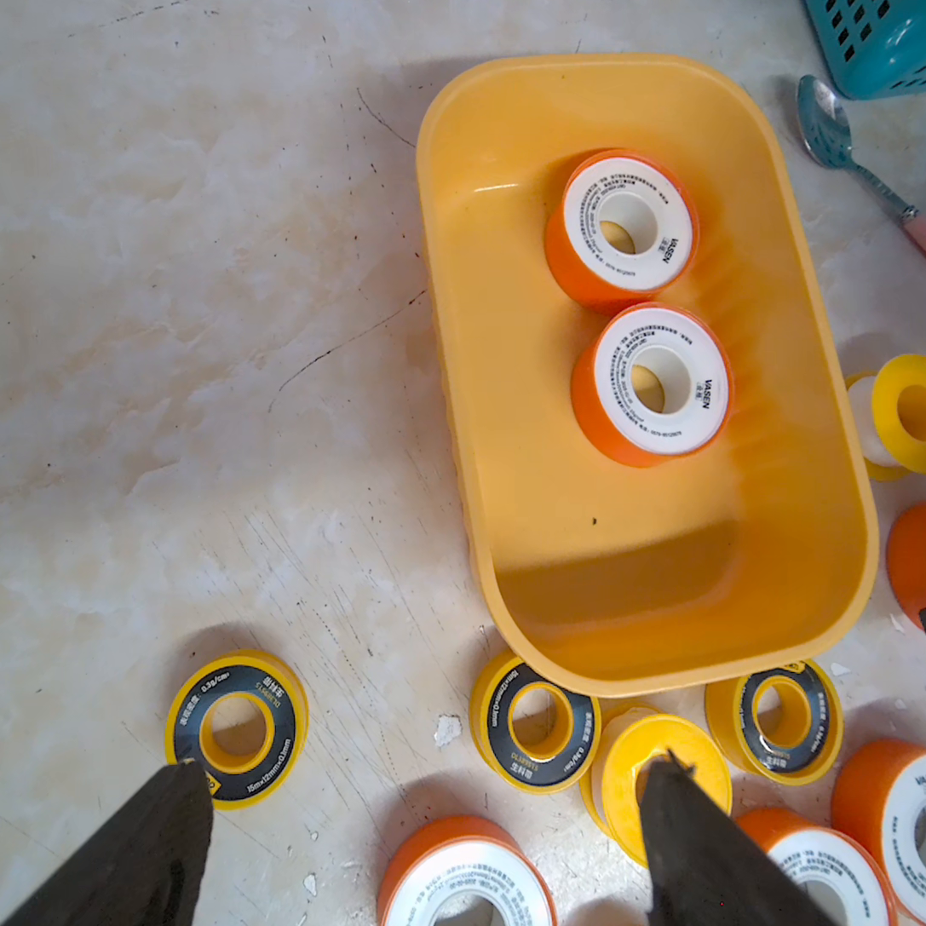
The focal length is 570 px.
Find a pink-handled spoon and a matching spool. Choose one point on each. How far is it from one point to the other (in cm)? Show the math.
Pink-handled spoon: pixel (823, 118), depth ≈ 32.0 cm
Matching spool: pixel (249, 679), depth ≈ 22.8 cm
Difference across the image ≈ 39.6 cm
Depth difference = 32.0 − 22.8 = 9.2 cm
Straight-line distance = √(difference across the image² + depth difference²) = √(39.6² + 9.2²) = 40.7 cm
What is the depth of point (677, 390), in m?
0.28
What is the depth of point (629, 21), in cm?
32.6
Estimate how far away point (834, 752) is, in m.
0.25
